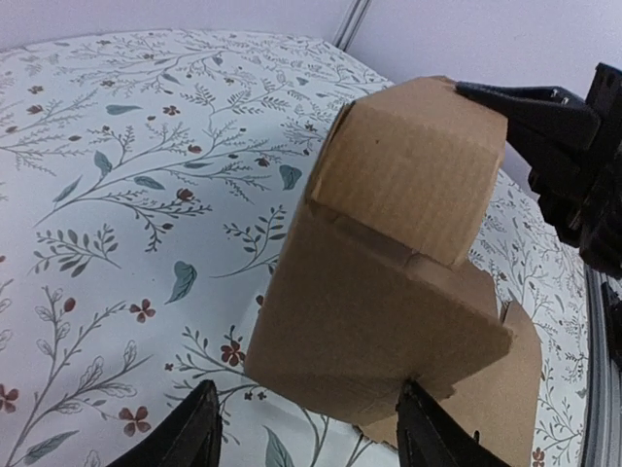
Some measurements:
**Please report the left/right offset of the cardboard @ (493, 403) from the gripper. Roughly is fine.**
0.13 m right.

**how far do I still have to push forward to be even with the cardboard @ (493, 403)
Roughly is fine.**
0.05 m.

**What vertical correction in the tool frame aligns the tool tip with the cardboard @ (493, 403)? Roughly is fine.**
0.10 m down.

